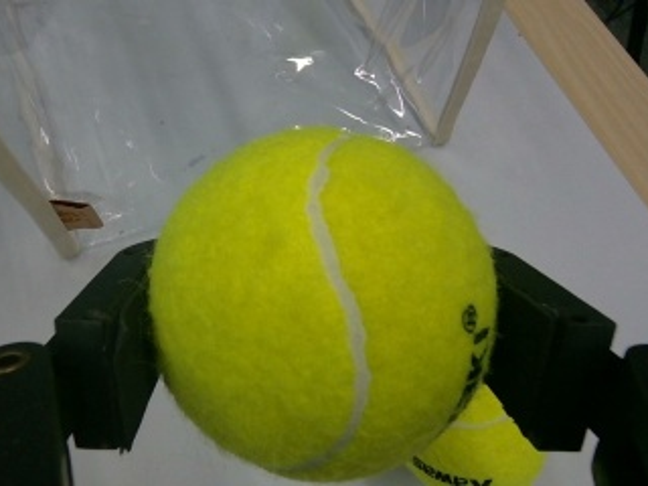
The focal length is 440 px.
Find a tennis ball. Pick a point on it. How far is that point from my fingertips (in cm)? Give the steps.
Where the fingertips would meet: pixel (309, 268), depth ≈ 11.2 cm
Tennis ball: pixel (325, 280), depth ≈ 6.2 cm
Ahead = object depth − fingertip depth = 6.2 − 11.2 = -5.0 cm
Right of the fingertips ≈ -0.2 cm
Down from the fingertips ≈ -0.1 cm
Total distance = √(ahead² + right² + down²) = √((-5.0)² + (-0.2)² + (-0.1)²) = 5.0 cm
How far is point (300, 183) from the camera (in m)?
0.07
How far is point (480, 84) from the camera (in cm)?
31.1
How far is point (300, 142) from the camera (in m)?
0.07
